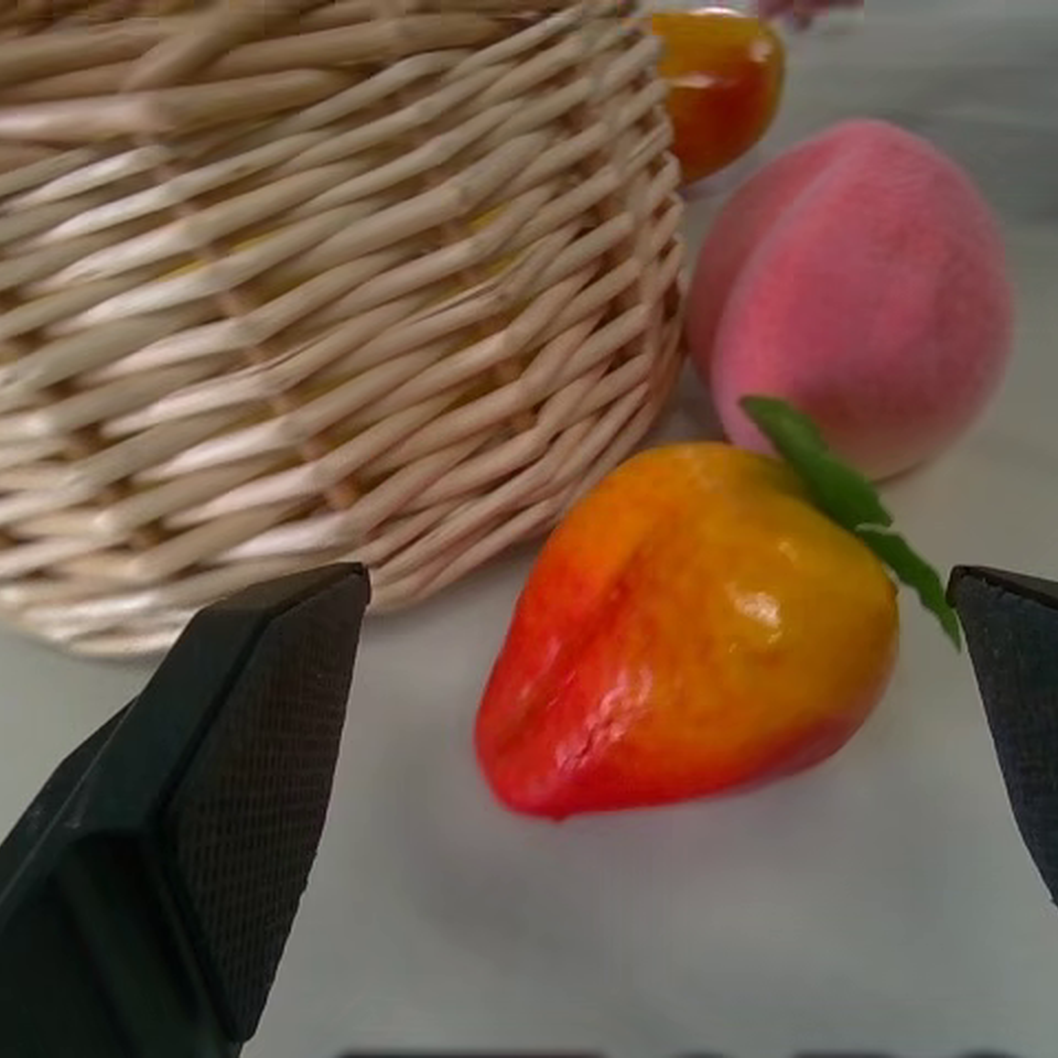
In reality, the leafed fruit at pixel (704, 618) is 6.4 centimetres wide.
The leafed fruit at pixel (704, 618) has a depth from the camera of 12.6 centimetres.
